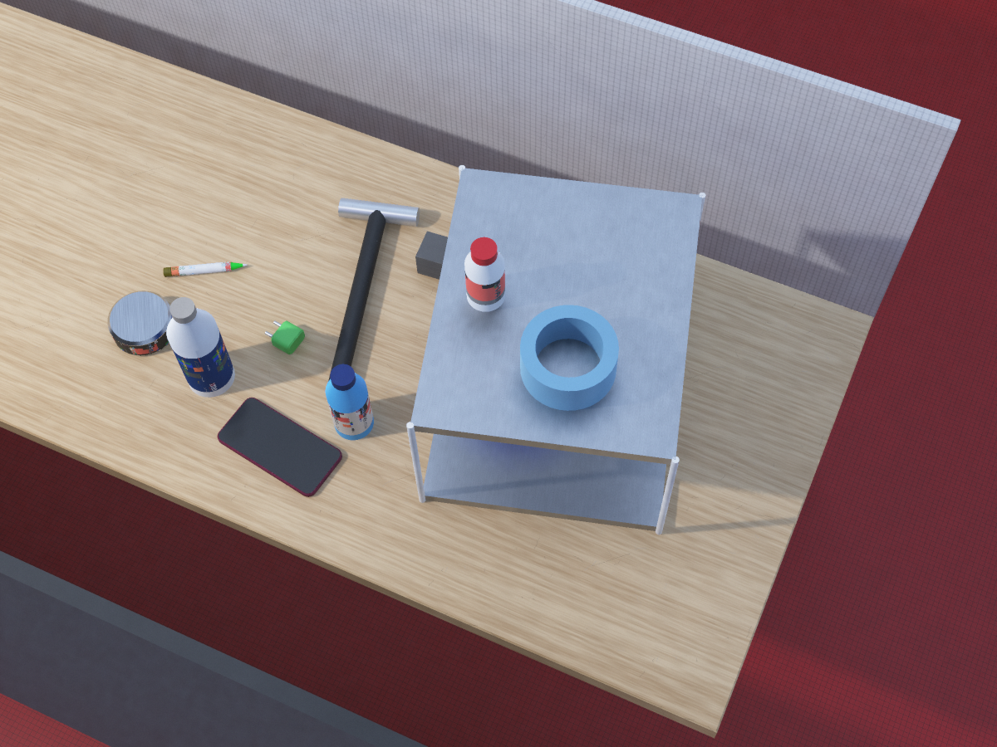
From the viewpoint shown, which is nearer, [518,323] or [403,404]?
[518,323]

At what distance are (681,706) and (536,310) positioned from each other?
1.614 ft

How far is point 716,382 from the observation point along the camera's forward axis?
5.960 ft

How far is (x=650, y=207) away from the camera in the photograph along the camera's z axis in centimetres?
168.8

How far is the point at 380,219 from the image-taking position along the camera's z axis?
6.292 feet

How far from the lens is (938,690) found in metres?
2.54

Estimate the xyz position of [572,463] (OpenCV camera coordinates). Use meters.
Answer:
(0.094, 0.114, 1.749)

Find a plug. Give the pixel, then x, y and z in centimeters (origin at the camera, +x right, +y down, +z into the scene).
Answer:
(287, 337), at (-27.9, -4.8, 183.1)

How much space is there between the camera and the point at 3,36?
2115 mm

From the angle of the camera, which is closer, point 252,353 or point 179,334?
point 179,334

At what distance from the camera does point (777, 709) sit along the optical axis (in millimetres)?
2528

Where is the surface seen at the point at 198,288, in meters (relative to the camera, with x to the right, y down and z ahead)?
(-0.410, -0.116, 1.897)

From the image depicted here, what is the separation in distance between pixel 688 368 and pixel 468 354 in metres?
0.37

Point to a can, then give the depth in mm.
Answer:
[139, 323], 1832 mm

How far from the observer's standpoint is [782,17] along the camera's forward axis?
330.1 cm

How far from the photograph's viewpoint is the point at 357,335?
1840 millimetres

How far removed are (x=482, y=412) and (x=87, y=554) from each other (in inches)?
55.34

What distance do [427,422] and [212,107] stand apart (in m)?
0.74

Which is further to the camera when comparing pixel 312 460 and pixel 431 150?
pixel 431 150
